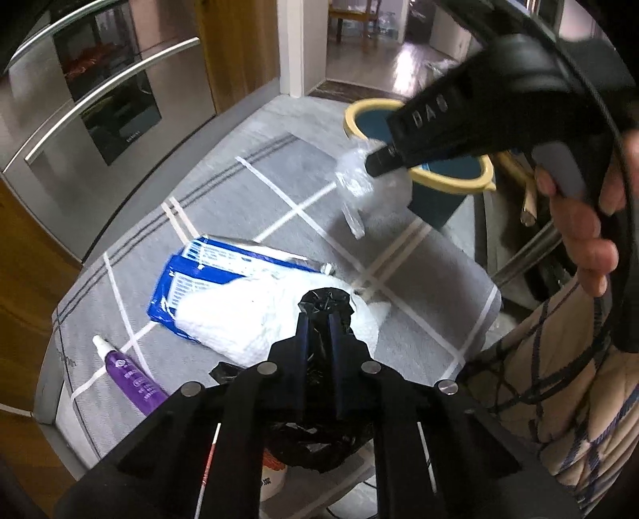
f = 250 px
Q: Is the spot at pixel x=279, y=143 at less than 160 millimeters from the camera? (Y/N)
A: N
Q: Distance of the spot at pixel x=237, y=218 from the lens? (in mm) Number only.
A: 280
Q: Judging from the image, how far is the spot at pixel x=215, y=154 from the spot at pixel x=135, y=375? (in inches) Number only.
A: 28.2
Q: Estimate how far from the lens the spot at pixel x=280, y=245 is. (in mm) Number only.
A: 263
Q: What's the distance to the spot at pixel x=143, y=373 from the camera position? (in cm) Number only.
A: 18.1
